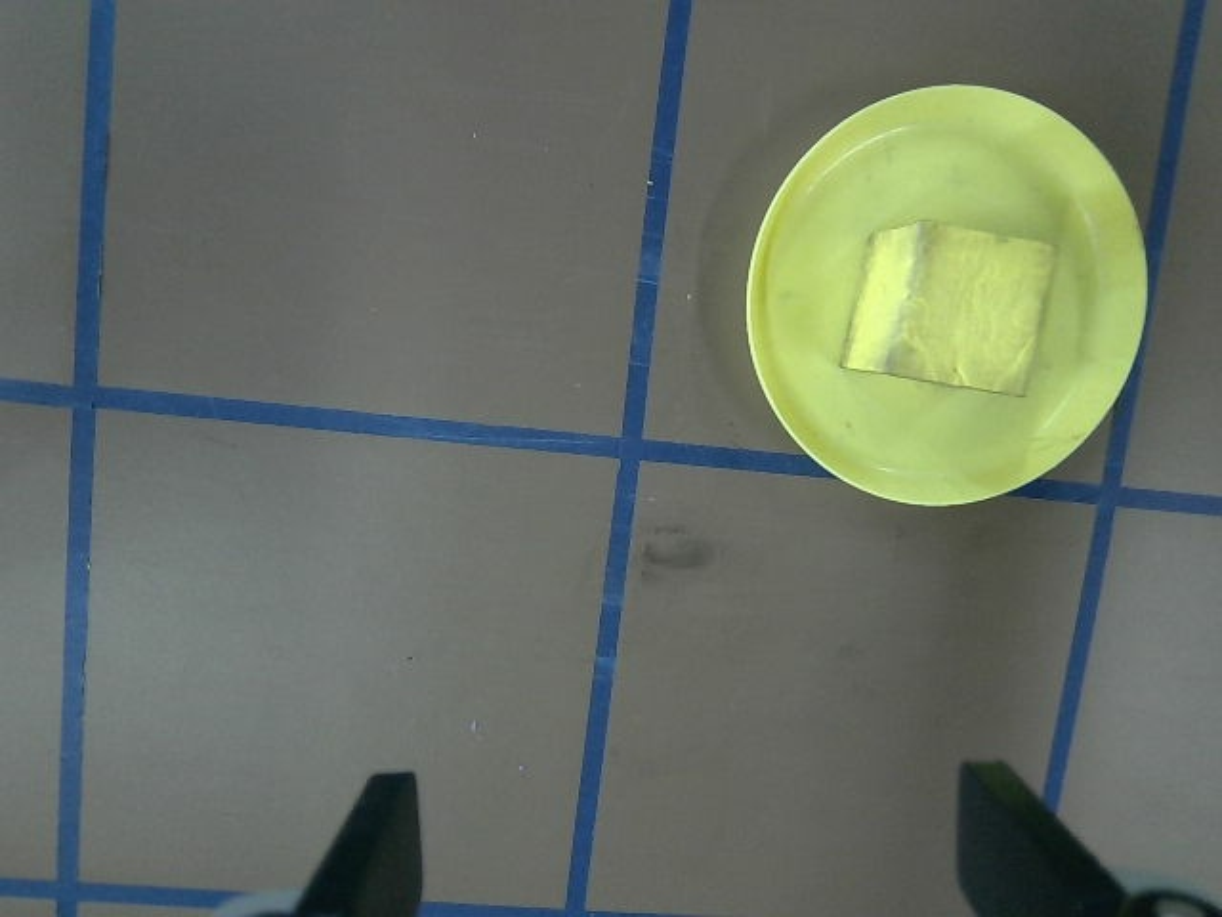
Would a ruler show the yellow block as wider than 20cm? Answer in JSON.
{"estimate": false}

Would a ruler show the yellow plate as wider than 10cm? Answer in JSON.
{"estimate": true}

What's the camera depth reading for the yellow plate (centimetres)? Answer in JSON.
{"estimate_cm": 40.0}

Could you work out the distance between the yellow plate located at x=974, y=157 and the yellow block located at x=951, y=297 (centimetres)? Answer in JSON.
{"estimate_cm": 9.3}

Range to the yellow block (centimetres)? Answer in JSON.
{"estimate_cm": 35.0}

